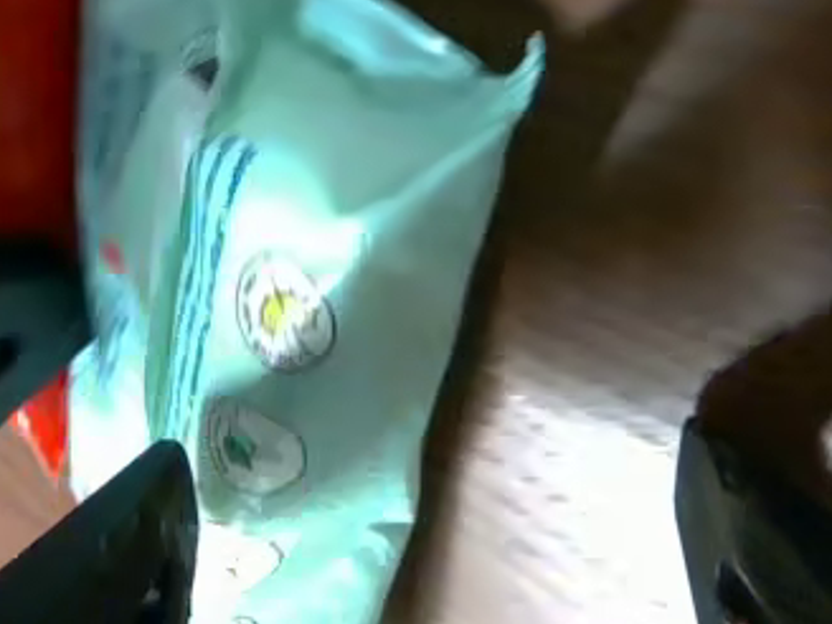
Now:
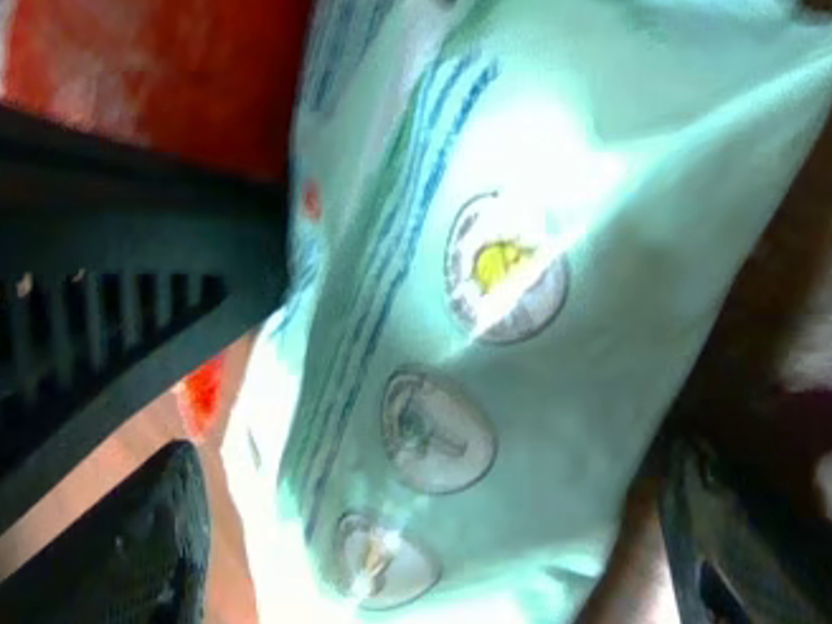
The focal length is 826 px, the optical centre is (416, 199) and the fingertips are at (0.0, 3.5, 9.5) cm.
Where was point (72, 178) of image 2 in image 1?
out of view
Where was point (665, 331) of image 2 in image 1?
[422, 337]
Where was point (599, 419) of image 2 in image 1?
[386, 408]
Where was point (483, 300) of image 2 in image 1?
[272, 341]
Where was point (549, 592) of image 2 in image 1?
[375, 544]
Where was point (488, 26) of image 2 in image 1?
[242, 106]
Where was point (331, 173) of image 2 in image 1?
[128, 235]
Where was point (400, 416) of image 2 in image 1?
[224, 442]
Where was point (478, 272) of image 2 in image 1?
[265, 319]
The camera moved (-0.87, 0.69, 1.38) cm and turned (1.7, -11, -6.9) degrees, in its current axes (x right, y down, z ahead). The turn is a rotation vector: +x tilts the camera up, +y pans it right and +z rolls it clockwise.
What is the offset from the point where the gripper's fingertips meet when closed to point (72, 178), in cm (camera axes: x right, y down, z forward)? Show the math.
Match in image 1: out of view, so can't triangulate
Depth ~ 9.2 cm
Right of the camera = (x - centre x) * depth / focal length = (72 - 416) * 9.2 / 826 = -3.8 cm
Down from the camera = (y - centre y) * depth / focal length = (178 - 199) * 9.2 / 826 = -0.2 cm
Offset = (right, down, depth) - fingertips = (-3.8, -0.2, 9.2) - (0.0, 3.5, 9.5) = (-3.8, -3.7, -0.3) cm
Would closing now pinch that exact spot? no
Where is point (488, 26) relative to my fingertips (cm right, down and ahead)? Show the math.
Match in image 1: (242, 106)
Lens distortion: small
Corrected for the turn = (242, 106) rotated by (-1.7, 11, 6.9) degrees = (414, 122)
Parallax in y = 122 - 26 = 96 px
Pixels from centre = 122 - 199 = -77 px
Depth = (focal length * move down - pixels from centre * move ahead) / parallax = (826 * 0.69 - (-77) * 1.38) / 96 = (569.94 - (-106.26)) / 96 = 676.2 / 96 = 7.0 cm
Right of the camera = (x - centre x) * depth / focal length = (488 - 416) * 7.0 / 826 = 0.6 cm
Down from the camera = (y - centre y) * depth / focal length = (26 - 199) * 7.0 / 826 = -1.5 cm
Offset = (right, down, depth) - fingertips = (0.6, -1.5, 7.0) - (0.0, 3.5, 9.5) = (0.6, -5.0, -2.5) cm
Would closing now pinch that exact spot? no
